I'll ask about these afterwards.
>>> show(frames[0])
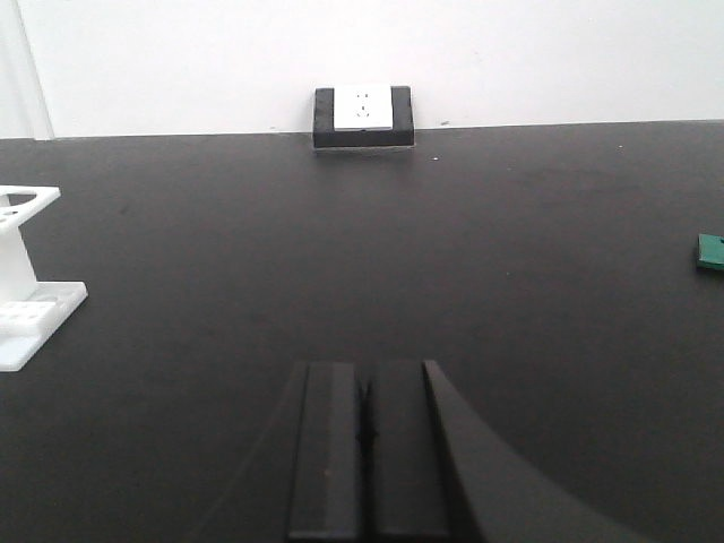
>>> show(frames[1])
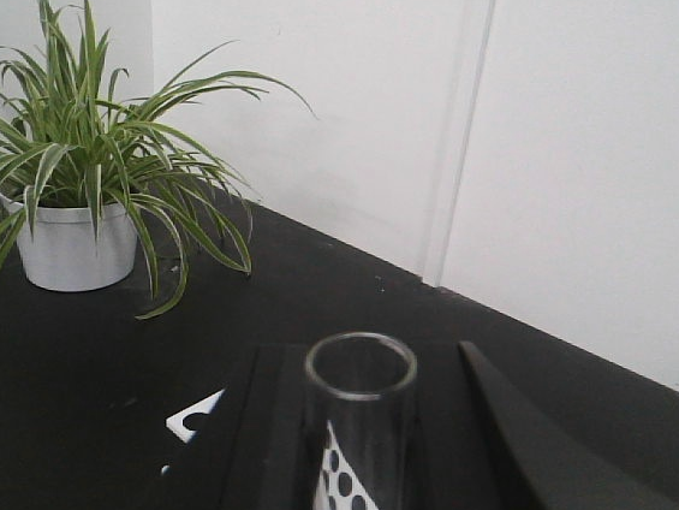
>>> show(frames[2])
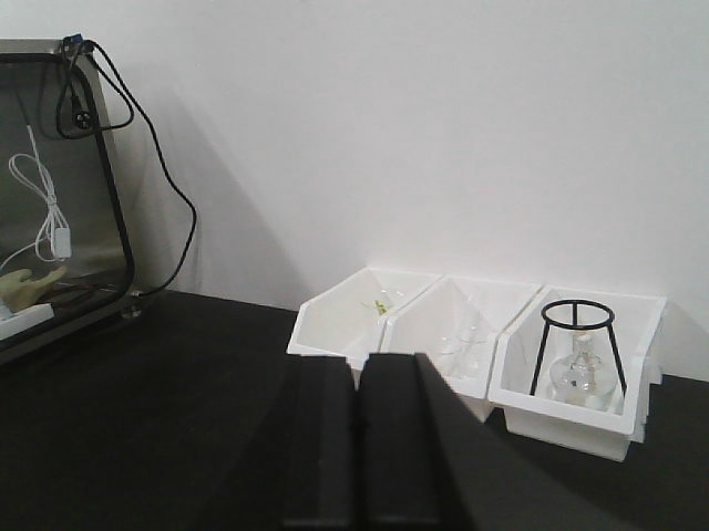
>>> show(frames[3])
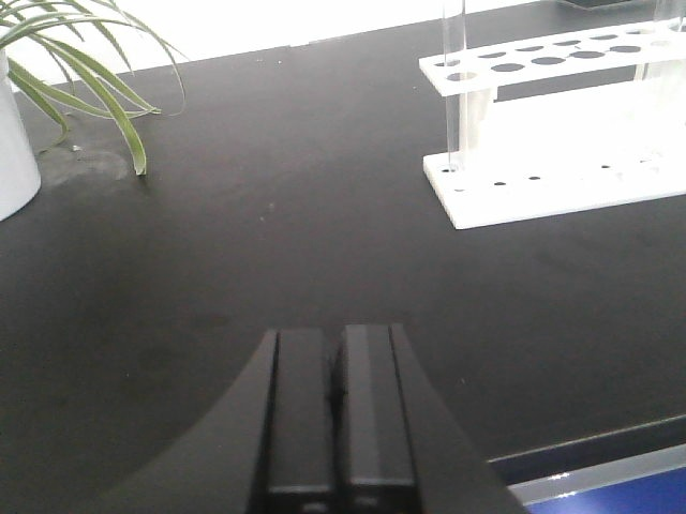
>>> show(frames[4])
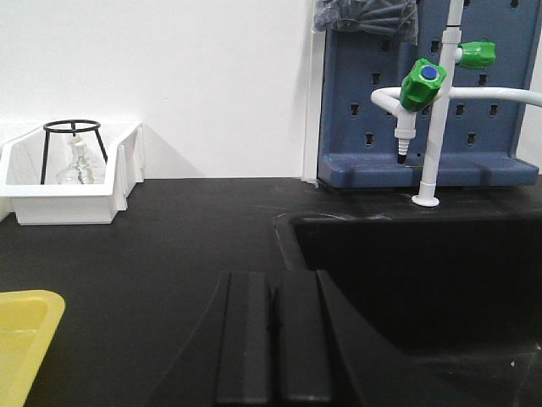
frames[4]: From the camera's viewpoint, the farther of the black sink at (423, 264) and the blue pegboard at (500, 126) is the blue pegboard.
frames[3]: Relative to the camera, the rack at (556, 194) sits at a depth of 39.4cm.
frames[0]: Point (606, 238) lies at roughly 51.2cm from the camera.
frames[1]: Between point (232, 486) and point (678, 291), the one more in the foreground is point (232, 486).
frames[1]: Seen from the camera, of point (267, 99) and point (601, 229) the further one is point (267, 99).
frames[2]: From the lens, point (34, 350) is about 105.6cm away.
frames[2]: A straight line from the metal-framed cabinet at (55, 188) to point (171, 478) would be 66.9cm long.
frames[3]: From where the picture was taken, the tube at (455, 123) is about 39.9cm away.
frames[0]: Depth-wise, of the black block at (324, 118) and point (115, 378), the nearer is point (115, 378).
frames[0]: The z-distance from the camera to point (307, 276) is 46.7cm.
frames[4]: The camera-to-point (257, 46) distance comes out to 76.1cm.
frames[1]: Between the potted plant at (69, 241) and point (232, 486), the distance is 76.8cm.
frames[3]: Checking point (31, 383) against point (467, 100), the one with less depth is point (31, 383).
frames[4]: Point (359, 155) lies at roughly 81.5cm from the camera.
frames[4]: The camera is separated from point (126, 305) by 43.5cm.
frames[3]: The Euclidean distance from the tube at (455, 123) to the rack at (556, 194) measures 9.2cm.
